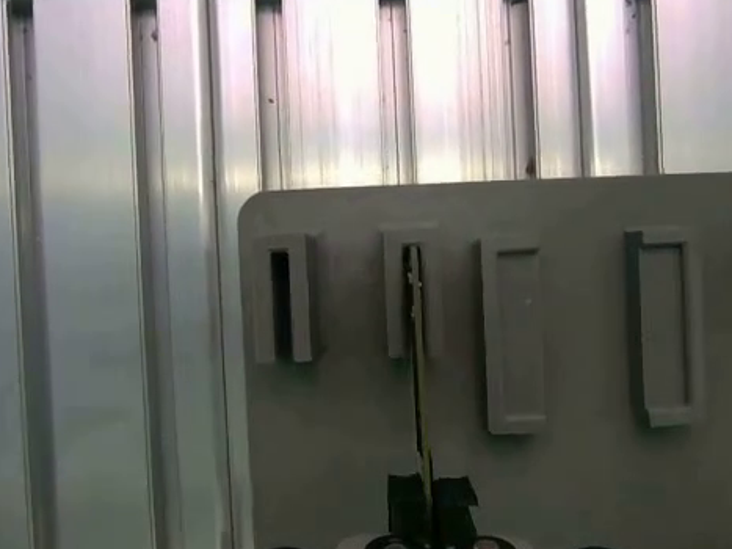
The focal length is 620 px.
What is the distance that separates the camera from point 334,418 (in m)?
0.19

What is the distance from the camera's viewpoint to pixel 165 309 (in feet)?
0.67

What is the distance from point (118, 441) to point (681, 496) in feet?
0.59

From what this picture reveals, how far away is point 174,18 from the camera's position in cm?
20.1

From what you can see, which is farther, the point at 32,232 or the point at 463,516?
the point at 32,232

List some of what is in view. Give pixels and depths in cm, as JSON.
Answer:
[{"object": "grey holder block", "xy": [413, 292], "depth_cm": 16.9}]

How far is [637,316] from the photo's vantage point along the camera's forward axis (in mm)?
185

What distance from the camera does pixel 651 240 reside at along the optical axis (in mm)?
179

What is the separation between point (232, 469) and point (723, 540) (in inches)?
6.20

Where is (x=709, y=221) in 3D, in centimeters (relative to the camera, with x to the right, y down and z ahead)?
(10.7, -1.6, 18.9)

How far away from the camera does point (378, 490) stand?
0.635 feet

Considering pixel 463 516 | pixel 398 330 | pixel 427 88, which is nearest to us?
pixel 463 516

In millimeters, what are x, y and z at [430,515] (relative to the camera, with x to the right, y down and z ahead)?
(14, 53, 137)

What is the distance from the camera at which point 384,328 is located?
0.630 ft

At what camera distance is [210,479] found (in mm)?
203

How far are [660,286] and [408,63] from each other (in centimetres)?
10.5

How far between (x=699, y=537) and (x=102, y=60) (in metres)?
0.24

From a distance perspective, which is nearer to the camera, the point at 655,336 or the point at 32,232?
the point at 655,336
